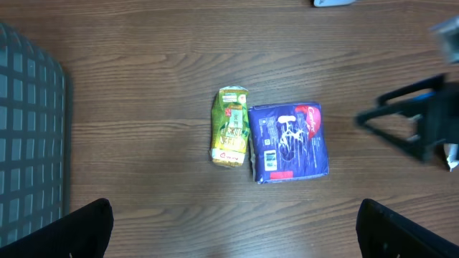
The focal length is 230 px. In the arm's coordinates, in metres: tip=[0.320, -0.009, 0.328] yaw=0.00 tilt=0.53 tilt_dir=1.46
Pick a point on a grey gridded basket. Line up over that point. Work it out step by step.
Grey gridded basket: at (36, 89)
Going straight down, the gripper lands at: (217, 162)
Error right in the picture: about -0.261 m
Error up in the picture: about 0.104 m
Picture right, in the arm's axes = (cos(yaw), sin(yaw)) = (cos(0.00), sin(0.00)) = (1.000, 0.000)
Picture up, in the arm's axes = (-sin(yaw), cos(yaw)) = (0.000, 1.000)
Move = error right * picture right + error up * picture up = -0.261 * (1.000, 0.000) + 0.104 * (0.000, 1.000) = (-0.261, 0.104) m
Goal = tip + move = (0.320, -0.009) + (-0.261, 0.104) = (0.059, 0.095) m
Length of the move = sqrt((-0.261)^2 + 0.104^2) = 0.281 m
Already lined up (within 0.02 m)? 0.281 >= 0.02, so no
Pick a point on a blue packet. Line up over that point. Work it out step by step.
Blue packet: at (289, 157)
Going straight down, the gripper lands at: (217, 162)
Error right in the picture: about 0.115 m
Error up in the picture: about 0.011 m
Picture right, in the arm's axes = (cos(yaw), sin(yaw)) = (cos(0.00), sin(0.00)) = (1.000, 0.000)
Picture up, in the arm's axes = (-sin(yaw), cos(yaw)) = (0.000, 1.000)
Move = error right * picture right + error up * picture up = 0.115 * (1.000, 0.000) + 0.011 * (0.000, 1.000) = (0.115, 0.011) m
Goal = tip + move = (0.320, -0.009) + (0.115, 0.011) = (0.435, 0.002) m
Length of the move = sqrt(0.115^2 + 0.011^2) = 0.116 m
Already lined up (within 0.02 m)? 0.116 >= 0.02, so no
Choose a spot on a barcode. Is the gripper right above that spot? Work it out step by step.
Barcode: at (270, 153)
Going straight down, the gripper lands at: (217, 162)
Error right in the picture: about 0.084 m
Error up in the picture: about 0.016 m
Picture right, in the arm's axes = (cos(yaw), sin(yaw)) = (cos(0.00), sin(0.00)) = (1.000, 0.000)
Picture up, in the arm's axes = (-sin(yaw), cos(yaw)) = (0.000, 1.000)
Move = error right * picture right + error up * picture up = 0.084 * (1.000, 0.000) + 0.016 * (0.000, 1.000) = (0.084, 0.016) m
Goal = tip + move = (0.320, -0.009) + (0.084, 0.016) = (0.404, 0.007) m
Length of the move = sqrt(0.084^2 + 0.016^2) = 0.086 m
Lined up (within 0.02 m)? 0.086 >= 0.02, so no
